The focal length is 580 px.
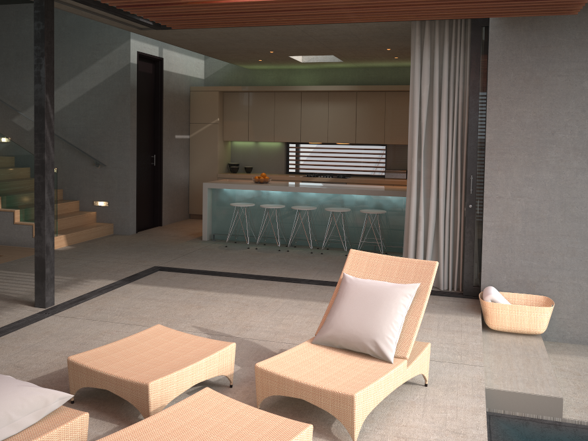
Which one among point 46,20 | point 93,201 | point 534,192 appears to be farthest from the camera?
point 93,201

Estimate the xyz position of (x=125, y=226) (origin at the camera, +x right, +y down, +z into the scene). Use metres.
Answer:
(-2.73, 0.09, 9.56)

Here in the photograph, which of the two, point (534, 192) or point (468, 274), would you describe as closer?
point (534, 192)

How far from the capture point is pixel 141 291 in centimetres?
630

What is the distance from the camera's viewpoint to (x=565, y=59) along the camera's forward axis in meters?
5.41

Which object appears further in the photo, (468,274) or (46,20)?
(468,274)

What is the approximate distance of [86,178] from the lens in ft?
31.7

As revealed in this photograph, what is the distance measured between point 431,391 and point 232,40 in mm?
5577

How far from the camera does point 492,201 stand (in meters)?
5.79

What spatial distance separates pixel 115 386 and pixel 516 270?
13.2 feet

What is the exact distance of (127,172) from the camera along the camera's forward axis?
943 centimetres

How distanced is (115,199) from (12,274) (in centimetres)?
289

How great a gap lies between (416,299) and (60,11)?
27.0 ft

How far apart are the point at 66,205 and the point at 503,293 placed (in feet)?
22.4

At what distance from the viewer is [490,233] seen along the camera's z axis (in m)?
5.84

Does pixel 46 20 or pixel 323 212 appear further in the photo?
pixel 323 212

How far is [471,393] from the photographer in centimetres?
394

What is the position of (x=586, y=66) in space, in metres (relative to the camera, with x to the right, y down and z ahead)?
(2.77, -1.45, 5.37)

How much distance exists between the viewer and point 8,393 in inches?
113

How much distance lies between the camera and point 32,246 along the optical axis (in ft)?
27.6

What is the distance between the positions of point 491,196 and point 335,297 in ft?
8.14

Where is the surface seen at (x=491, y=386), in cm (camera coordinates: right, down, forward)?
(145, 122, 442)

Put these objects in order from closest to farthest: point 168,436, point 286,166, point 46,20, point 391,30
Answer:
1. point 168,436
2. point 46,20
3. point 391,30
4. point 286,166
